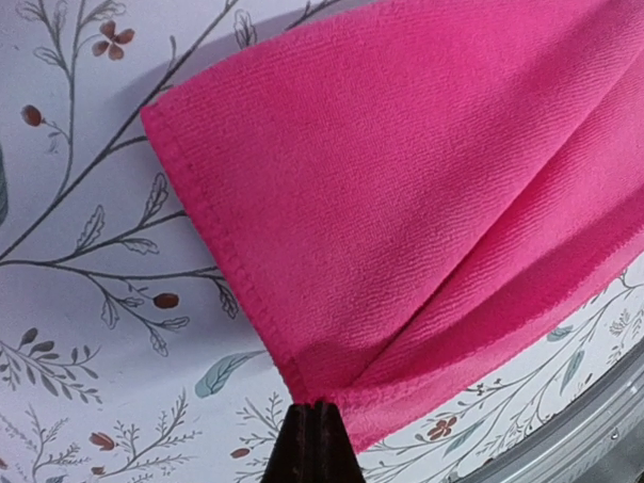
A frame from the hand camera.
<question>Under 1.7 in from the camera, point (337, 412)?</question>
<answer>no</answer>
<question>Which sits in front relative to the camera, point (558, 477) or point (292, 36)?</question>
<answer>point (292, 36)</answer>
<question>Between point (558, 477) and point (292, 36), how far is it?</question>
<answer>about 14.9 in</answer>
<question>Compute the norm of the vector from point (541, 239) to point (337, 412).</question>
<answer>about 3.8 in</answer>
<question>Which one is farther, camera-wise: point (411, 412) or point (272, 86)?</question>
<answer>point (411, 412)</answer>
<question>Could you work out the distance between point (272, 86) and point (143, 401)?</question>
<answer>about 4.6 in</answer>
<question>Point (541, 239) is how far from the camera?</question>
<answer>about 4.7 in</answer>
